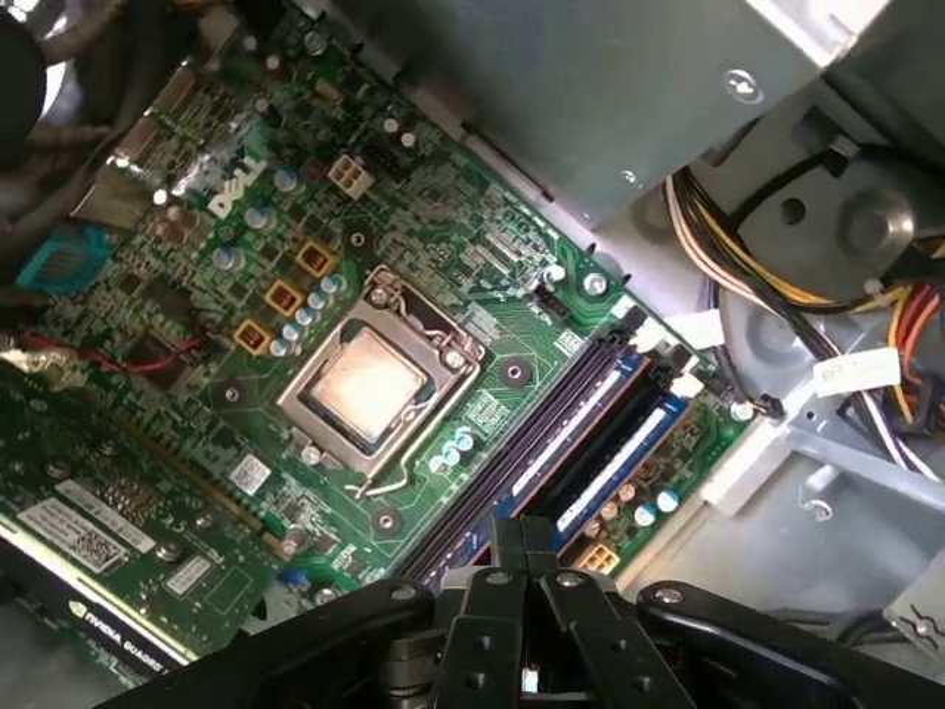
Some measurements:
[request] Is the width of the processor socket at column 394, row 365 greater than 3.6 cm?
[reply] Yes.
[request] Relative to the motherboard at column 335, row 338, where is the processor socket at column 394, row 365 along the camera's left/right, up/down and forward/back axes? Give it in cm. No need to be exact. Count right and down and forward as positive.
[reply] +2, +1, +0
